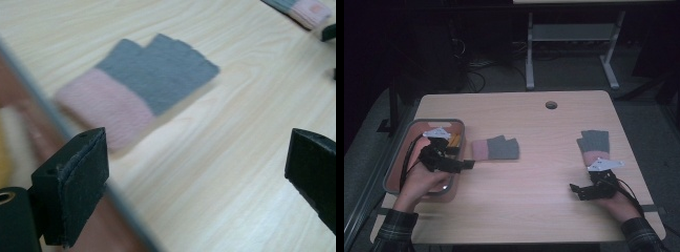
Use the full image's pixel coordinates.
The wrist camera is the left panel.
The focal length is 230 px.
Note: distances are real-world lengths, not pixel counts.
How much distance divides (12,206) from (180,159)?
170 millimetres

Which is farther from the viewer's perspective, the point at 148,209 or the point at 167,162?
the point at 167,162

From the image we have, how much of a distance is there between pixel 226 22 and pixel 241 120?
16.9 cm

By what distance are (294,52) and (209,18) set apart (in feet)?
0.460

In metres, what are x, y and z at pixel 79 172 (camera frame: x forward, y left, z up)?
(0.070, 0.027, -0.014)

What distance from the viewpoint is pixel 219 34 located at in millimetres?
320

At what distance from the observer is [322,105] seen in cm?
29.5

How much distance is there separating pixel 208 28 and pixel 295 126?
17.7 centimetres

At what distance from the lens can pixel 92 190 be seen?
0.078m

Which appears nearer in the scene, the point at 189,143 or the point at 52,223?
the point at 52,223

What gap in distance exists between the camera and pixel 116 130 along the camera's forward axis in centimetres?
20.4

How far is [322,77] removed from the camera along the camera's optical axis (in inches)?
12.72

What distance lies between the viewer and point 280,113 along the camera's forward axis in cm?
27.3

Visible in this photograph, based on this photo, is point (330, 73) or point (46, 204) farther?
point (330, 73)

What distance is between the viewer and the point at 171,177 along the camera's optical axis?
0.209 meters

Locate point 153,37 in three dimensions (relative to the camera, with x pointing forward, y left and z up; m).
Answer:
(0.290, 0.018, 0.113)

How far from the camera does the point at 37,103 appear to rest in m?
0.125
